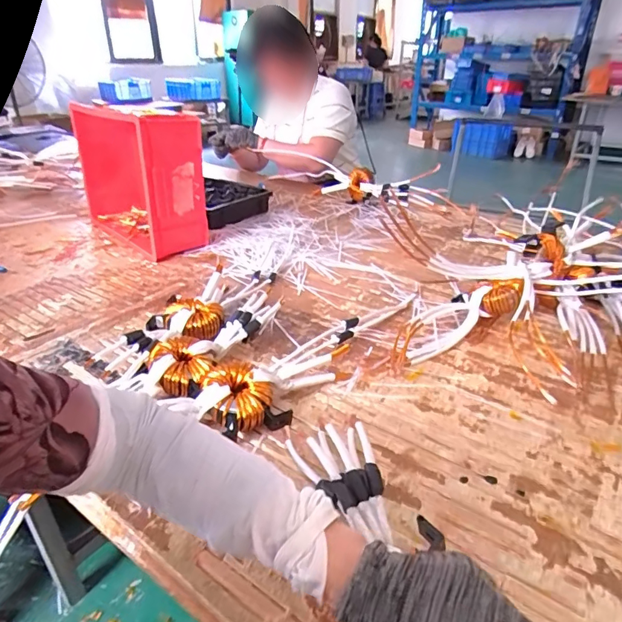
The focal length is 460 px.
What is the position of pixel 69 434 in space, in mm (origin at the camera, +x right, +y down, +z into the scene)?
(-163, 83, 309)

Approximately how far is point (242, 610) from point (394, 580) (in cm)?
16.9

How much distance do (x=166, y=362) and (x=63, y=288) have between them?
431 millimetres

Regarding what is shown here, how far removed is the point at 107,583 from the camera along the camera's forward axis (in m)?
1.110

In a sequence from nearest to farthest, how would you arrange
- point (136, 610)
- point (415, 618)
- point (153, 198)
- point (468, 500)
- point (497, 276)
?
point (415, 618), point (468, 500), point (497, 276), point (153, 198), point (136, 610)

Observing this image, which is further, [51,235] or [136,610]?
[51,235]

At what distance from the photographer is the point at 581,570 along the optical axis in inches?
16.45

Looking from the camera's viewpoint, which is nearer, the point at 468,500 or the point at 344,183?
the point at 468,500

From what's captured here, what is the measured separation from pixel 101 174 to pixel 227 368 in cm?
83.8

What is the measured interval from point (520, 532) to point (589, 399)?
0.260m

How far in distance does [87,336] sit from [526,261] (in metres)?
0.743

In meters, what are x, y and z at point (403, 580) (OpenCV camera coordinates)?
(0.058, 0.169, 0.287)

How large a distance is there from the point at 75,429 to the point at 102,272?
2.401ft

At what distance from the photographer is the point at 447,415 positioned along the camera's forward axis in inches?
23.30

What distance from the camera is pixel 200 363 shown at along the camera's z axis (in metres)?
0.616

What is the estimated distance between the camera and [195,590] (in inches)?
15.84

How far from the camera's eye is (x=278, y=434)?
56.0 cm

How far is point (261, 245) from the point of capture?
1060mm

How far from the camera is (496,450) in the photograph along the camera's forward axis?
54.1 centimetres

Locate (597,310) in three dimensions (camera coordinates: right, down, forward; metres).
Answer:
(0.473, 0.000, 0.754)

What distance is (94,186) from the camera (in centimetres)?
118.8

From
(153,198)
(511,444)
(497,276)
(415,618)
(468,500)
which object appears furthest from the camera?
(153,198)

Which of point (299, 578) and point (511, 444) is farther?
point (511, 444)
